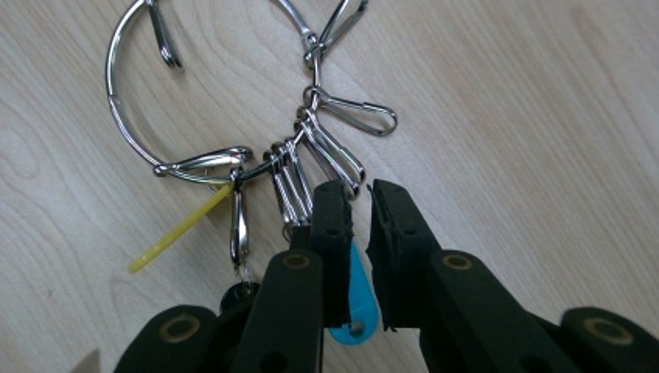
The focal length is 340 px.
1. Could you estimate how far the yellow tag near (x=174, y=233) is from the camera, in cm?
I'd estimate 13.4 cm.
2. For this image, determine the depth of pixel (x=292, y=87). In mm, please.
About 139 mm from the camera.
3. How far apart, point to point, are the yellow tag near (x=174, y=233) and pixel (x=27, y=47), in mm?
About 96 mm, straight-line.
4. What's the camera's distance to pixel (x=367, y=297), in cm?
It's roughly 12.9 cm from the lens.
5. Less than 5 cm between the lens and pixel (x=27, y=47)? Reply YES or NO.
NO
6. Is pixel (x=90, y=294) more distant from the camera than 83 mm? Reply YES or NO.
YES
